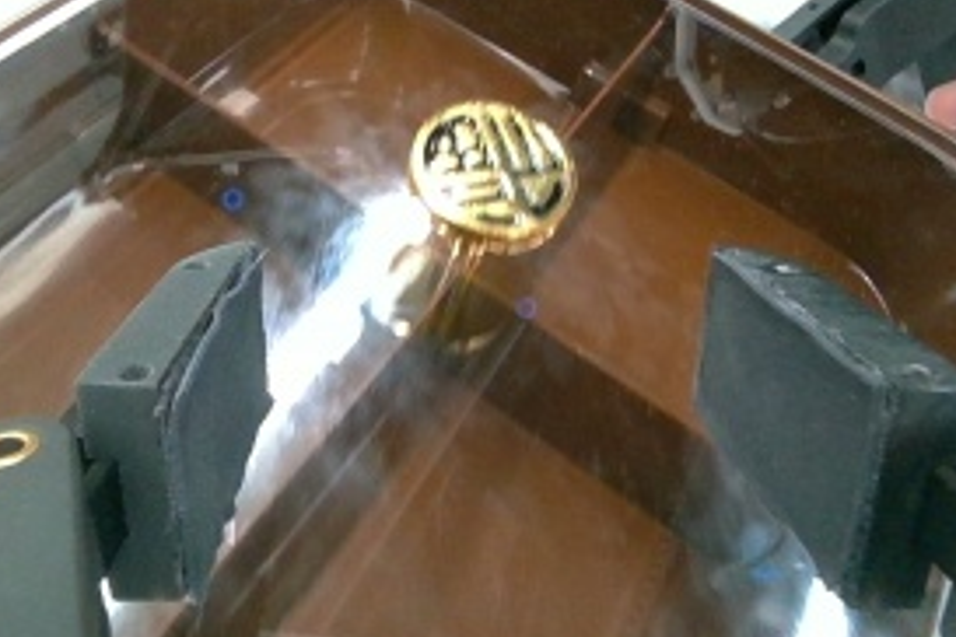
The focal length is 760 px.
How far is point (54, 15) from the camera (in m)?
0.200
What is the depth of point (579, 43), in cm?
26.7
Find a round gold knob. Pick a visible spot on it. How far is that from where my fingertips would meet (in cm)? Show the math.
Where the fingertips would meet: pixel (481, 306), depth: about 11.4 cm
Round gold knob: pixel (488, 173), depth: about 14.9 cm
Forward = object depth - fingertip depth = 14.9 - 11.4 = 3.5 cm
Right of the fingertips: about 0.4 cm
Down from the fingertips: about -2.4 cm
Distance = sqrt(forward^2 + right^2 + down^2) = sqrt(3.5^2 + 0.4^2 + (-2.4)^2) = 4.3 cm
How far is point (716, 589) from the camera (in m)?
0.196
